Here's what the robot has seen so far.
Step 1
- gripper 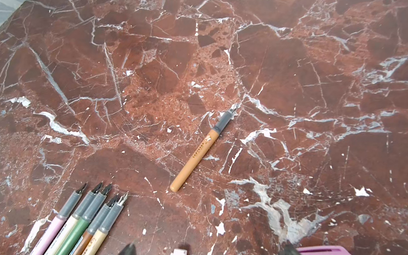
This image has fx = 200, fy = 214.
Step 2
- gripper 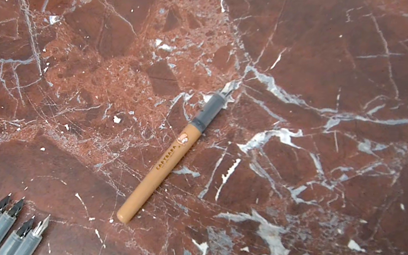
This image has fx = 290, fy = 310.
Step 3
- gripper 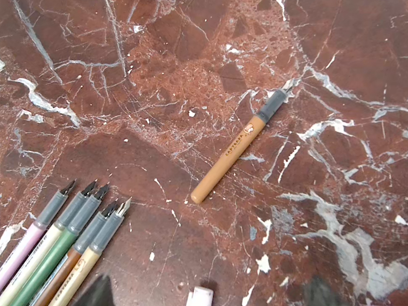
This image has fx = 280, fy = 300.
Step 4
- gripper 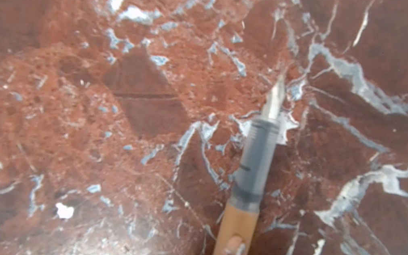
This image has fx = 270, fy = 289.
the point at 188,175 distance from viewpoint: 10.3 centimeters
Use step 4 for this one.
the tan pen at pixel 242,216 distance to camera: 9.7 centimeters
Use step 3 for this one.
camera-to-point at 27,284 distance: 23.0 centimeters
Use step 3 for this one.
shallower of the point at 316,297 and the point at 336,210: the point at 316,297
